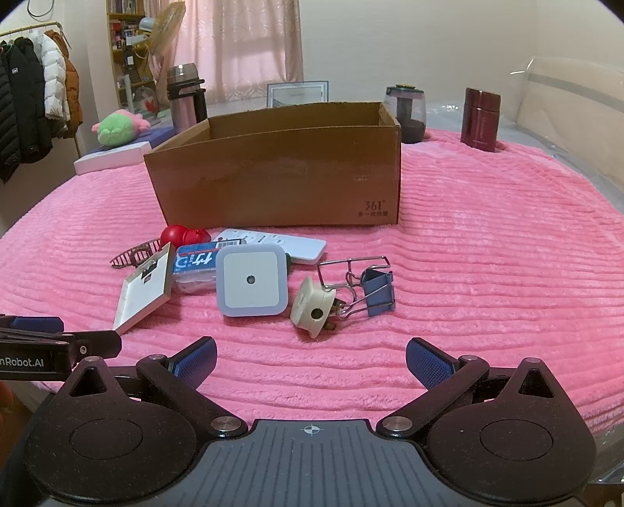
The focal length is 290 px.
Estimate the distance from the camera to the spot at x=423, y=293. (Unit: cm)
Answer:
28.1 cm from the camera.
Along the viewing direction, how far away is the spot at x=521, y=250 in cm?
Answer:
Depth: 32.9 cm.
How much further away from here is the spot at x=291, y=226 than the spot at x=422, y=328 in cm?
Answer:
About 13.9 cm further away.
